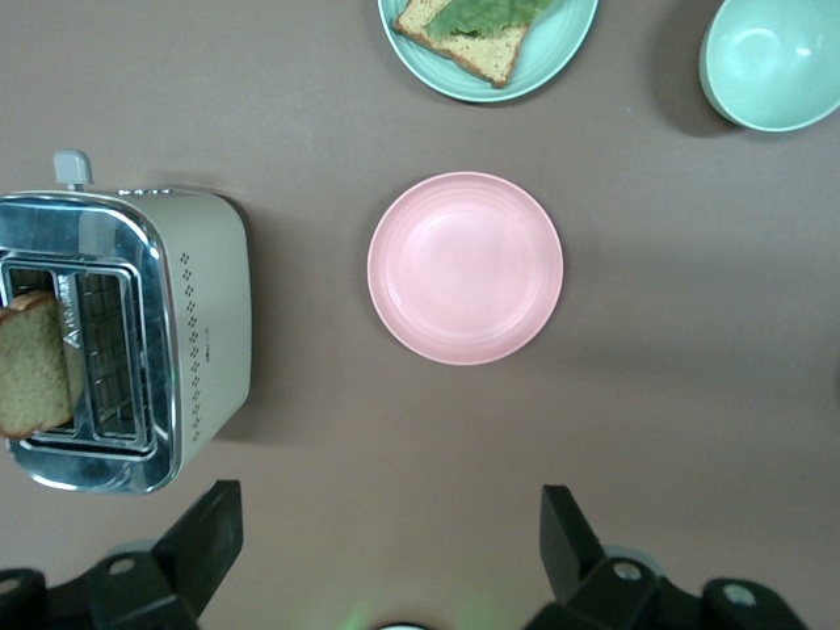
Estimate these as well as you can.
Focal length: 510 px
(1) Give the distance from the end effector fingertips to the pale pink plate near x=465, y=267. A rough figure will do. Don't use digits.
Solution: forty centimetres
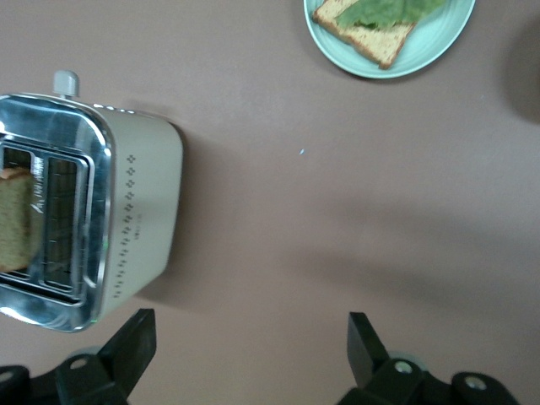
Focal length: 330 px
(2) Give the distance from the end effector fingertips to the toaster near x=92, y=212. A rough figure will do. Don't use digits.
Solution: twenty-four centimetres
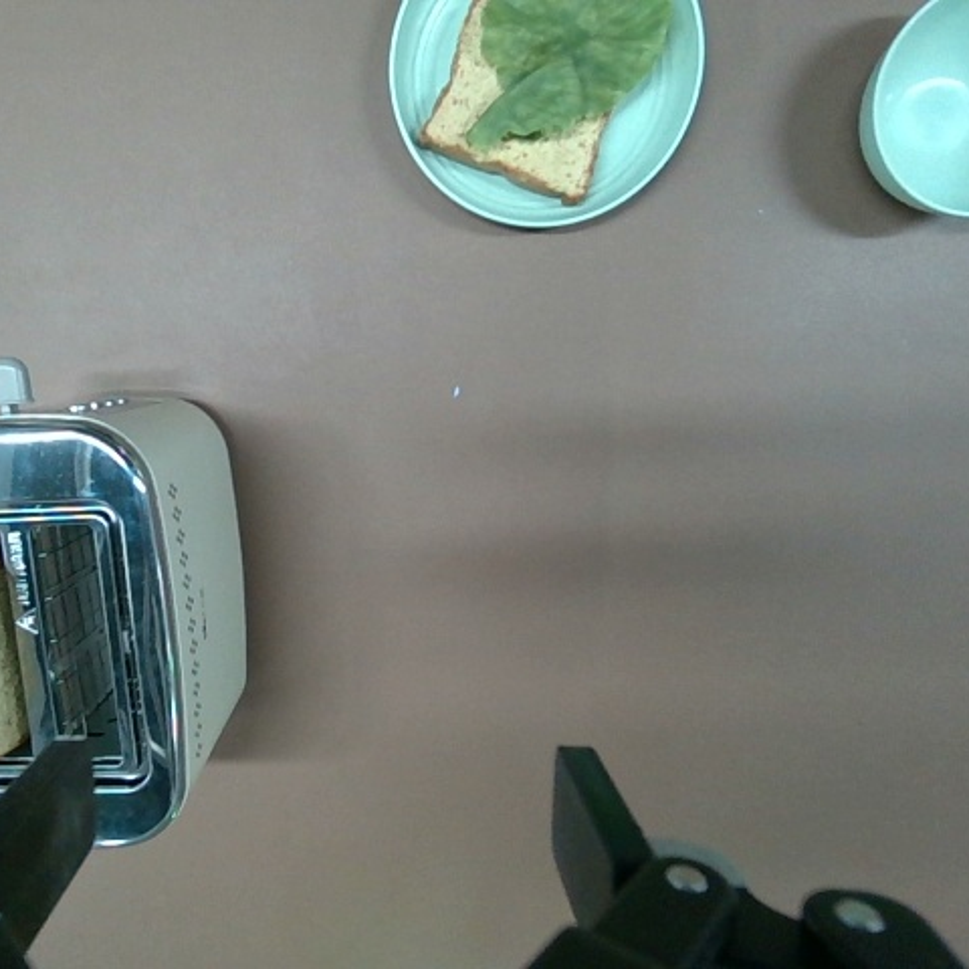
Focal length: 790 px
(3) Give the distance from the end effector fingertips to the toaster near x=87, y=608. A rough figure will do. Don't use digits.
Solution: thirty-one centimetres
